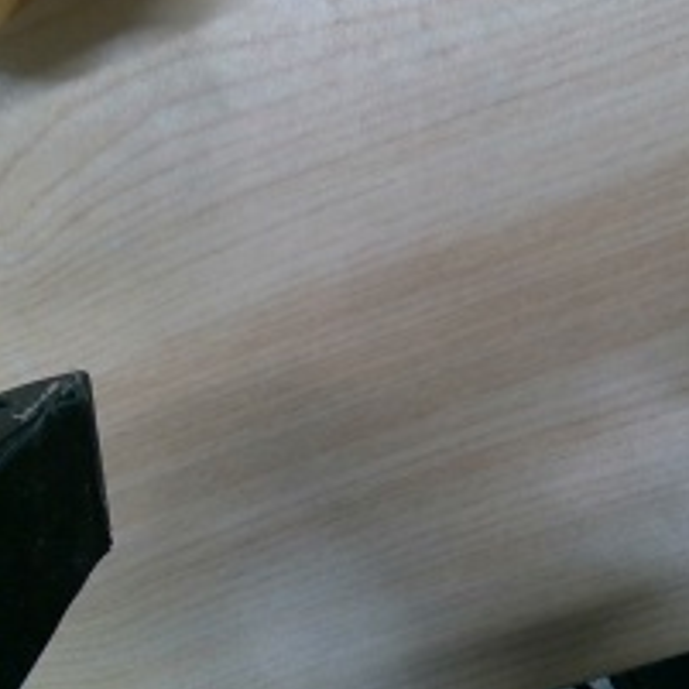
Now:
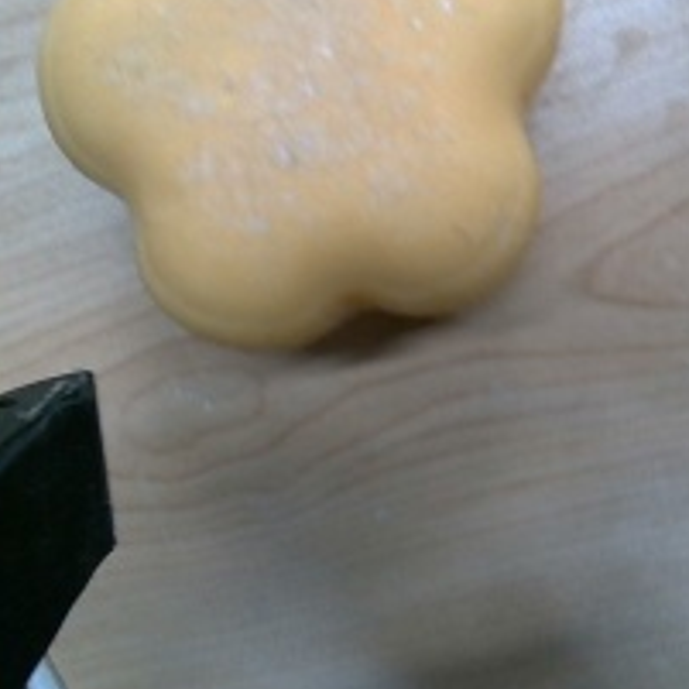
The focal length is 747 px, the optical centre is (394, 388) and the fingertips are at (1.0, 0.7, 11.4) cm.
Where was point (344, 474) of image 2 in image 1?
[73, 206]
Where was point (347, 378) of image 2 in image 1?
[50, 102]
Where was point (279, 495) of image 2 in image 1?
[12, 236]
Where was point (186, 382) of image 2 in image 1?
out of view
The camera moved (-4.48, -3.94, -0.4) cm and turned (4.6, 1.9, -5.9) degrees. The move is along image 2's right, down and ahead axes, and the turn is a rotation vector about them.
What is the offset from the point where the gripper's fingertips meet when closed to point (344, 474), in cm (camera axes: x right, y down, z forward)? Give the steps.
In image 1: (73, 206)
Lens distortion: small
Corrected for the turn = (73, 206) rotated by (-4.6, -1.9, 5.9) degrees = (67, 233)
Disparity in x = 67 - 344 = -277 px
Pixels from centre = 67 - 394 = -327 px
Depth = (focal length * move right - pixels from centre * move ahead) / disparity = (747 * (-4.48) - (-327) * (-0.4)) / (-277) = (-3346.56 - 130.8) / (-277) = -3477.36 / (-277) = 12.6 cm
Right of the camera = (x - centre x) * depth / focal length = (344 - 394) * 12.6 / 747 = -0.8 cm
Down from the camera = (y - centre y) * depth / focal length = (474 - 388) * 12.6 / 747 = 1.5 cm
Offset = (right, down, depth) - fingertips = (-0.8, 1.5, 12.6) - (1.0, 0.7, 11.4) = (-1.8, 0.8, 1.2) cm
Would the fingertips close on that exact spot? maybe
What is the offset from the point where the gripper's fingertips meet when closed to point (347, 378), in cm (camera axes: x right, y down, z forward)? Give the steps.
In image 1: (50, 102)
Lens distortion: small
Corrected for the turn = (50, 102) rotated by (-4.6, -1.9, 5.9) degrees = (58, 131)
Disparity in x = 58 - 347 = -289 px
Pixels from centre = 58 - 394 = -336 px
Depth = (focal length * move right - pixels from centre * move ahead) / disparity = (747 * (-4.48) - (-336) * (-0.4)) / (-289) = (-3346.56 - 134.4) / (-289) = -3480.96 / (-289) = 12.0 cm
Right of the camera = (x - centre x) * depth / focal length = (347 - 394) * 12.0 / 747 = -0.8 cm
Down from the camera = (y - centre y) * depth / focal length = (378 - 388) * 12.0 / 747 = -0.2 cm
Offset = (right, down, depth) - fingertips = (-0.8, -0.2, 12.0) - (1.0, 0.7, 11.4) = (-1.8, -0.9, 0.6) cm
Would the fingertips close on that exact spot? maybe
